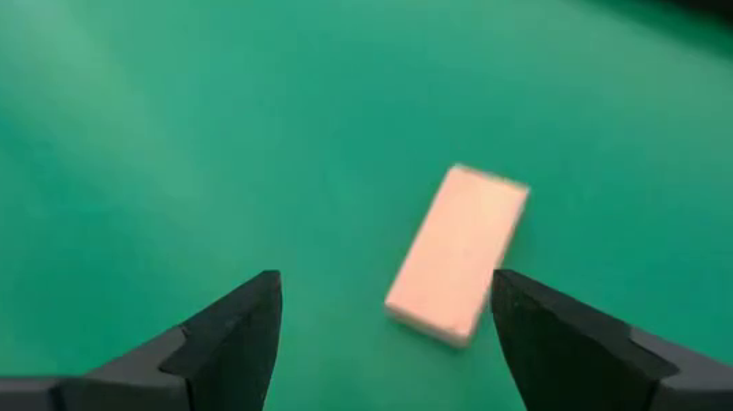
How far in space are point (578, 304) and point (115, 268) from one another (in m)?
0.181

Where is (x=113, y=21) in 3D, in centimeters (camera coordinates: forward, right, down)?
(27.9, -16.6, -12.1)

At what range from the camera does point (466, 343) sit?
5.90 inches

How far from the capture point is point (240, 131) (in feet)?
0.712

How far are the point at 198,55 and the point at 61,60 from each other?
0.309 feet

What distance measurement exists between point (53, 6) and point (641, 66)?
0.366 metres

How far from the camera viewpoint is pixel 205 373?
6.0 centimetres

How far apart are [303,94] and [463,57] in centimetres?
8.3

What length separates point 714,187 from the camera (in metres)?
0.174

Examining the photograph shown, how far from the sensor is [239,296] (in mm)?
86

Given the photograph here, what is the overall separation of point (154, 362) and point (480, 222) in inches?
4.92

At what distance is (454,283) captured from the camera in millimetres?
150

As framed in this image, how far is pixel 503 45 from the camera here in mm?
226

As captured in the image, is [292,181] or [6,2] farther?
[6,2]

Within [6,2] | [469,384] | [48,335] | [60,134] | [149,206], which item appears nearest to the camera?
[469,384]

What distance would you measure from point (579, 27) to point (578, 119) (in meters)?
0.060

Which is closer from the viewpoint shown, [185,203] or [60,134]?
[185,203]

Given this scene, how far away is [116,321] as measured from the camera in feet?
0.565

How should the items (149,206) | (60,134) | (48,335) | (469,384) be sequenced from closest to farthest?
(469,384) → (48,335) → (149,206) → (60,134)

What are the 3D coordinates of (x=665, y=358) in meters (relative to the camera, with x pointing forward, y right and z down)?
(0.064, 0.042, 0.022)

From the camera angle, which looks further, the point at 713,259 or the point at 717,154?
the point at 717,154

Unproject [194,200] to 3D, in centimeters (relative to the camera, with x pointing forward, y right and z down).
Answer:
(19.9, -8.0, -0.2)

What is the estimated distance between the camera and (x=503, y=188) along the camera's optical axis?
6.58 inches
